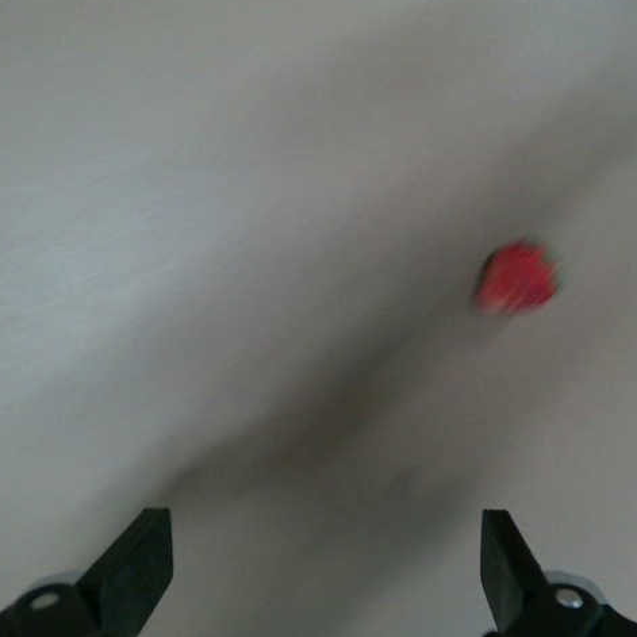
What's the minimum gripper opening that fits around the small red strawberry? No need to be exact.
Probably around 4 cm.

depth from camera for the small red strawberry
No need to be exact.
The camera is 23 cm from the small red strawberry.

